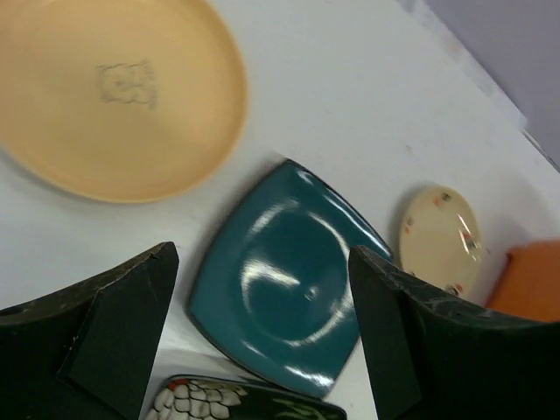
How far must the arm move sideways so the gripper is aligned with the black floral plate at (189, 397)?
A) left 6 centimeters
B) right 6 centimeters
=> A)
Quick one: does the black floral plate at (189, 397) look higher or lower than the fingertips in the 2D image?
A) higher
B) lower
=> B)
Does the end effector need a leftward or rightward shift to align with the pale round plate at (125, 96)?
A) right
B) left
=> B)
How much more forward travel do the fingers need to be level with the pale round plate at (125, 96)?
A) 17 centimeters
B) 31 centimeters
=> A)
